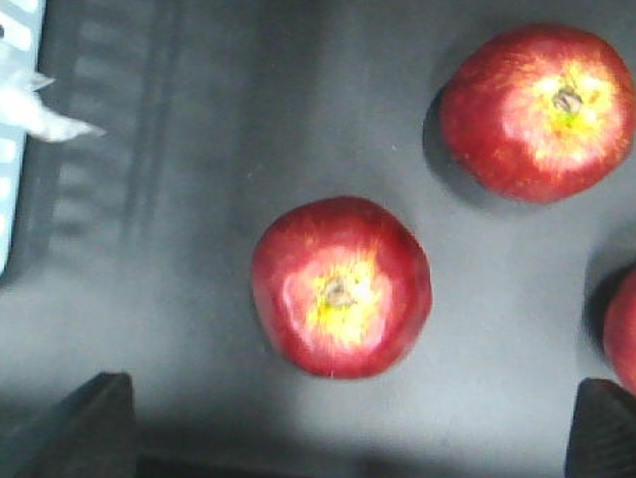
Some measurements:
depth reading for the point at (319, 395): 0.33m
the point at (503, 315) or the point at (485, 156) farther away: the point at (503, 315)
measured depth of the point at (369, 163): 0.32m
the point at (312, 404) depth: 0.33m
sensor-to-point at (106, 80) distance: 0.33m
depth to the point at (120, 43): 0.33m
